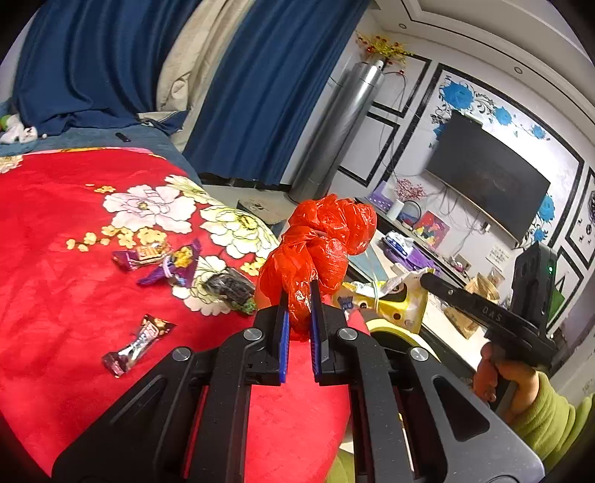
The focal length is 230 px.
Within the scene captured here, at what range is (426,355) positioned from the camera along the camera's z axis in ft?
0.200

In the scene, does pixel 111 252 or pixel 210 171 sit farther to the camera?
pixel 210 171

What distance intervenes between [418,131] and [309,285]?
2493mm

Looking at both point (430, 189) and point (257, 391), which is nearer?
point (257, 391)

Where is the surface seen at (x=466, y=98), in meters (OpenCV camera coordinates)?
(1.745, -1.429, 1.540)

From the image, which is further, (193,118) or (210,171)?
(210,171)

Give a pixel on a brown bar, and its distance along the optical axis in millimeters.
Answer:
(134, 345), 135 millimeters

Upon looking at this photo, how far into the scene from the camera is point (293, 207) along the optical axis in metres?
2.394

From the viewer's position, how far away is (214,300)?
25.1 cm

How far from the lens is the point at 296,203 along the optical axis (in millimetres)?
2510

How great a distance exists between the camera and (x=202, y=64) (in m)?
1.103

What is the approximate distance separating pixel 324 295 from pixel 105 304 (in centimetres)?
21.0

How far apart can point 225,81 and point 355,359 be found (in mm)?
1861

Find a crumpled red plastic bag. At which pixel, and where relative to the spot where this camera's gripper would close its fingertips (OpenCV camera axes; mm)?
[323, 237], offset (17, -34, 15)

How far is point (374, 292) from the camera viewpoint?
0.231 m

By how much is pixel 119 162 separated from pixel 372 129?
8.020 ft

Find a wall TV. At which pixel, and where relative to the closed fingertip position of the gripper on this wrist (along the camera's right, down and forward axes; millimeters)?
(483,178), offset (1713, -572, 1412)

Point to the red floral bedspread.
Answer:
[55,260]

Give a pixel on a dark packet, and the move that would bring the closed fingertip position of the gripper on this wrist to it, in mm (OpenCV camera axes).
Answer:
[230, 288], offset (-79, 26, 130)

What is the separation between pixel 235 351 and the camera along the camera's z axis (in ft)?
0.218

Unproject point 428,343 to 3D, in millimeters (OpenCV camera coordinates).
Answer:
(490, 400, 684)

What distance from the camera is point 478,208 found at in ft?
5.318
